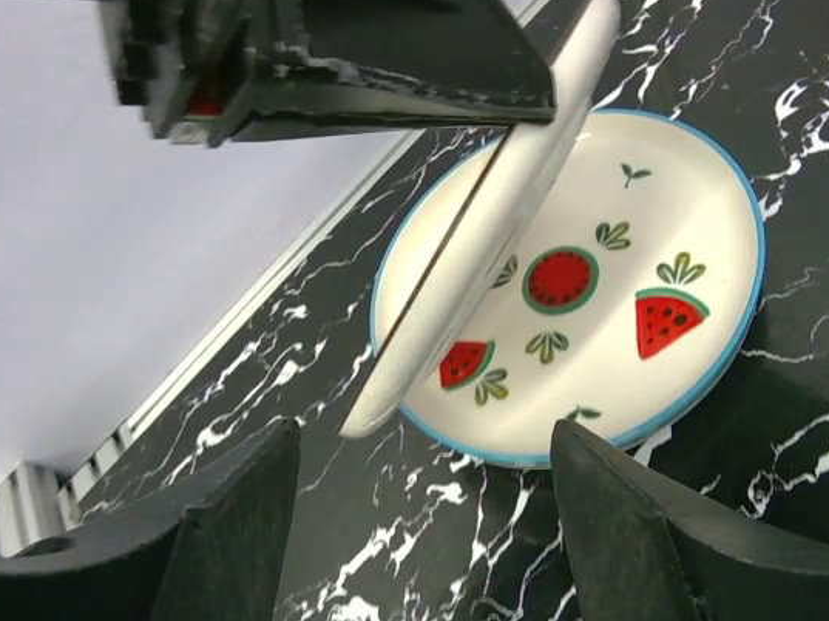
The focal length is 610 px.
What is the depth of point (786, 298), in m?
0.282
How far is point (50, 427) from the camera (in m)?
0.524
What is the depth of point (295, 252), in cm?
47.1
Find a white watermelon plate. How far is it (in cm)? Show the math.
Position in the image: (625, 274)
Edge pixels: (510, 465), (719, 147)
Span in the image = √((719 - 510)² + (465 - 147)²) = 381 px
True span ≈ 18.1 cm
Distance = focal length × true span / span in the image = 610 × 18.1 / 381 = 29.0 cm
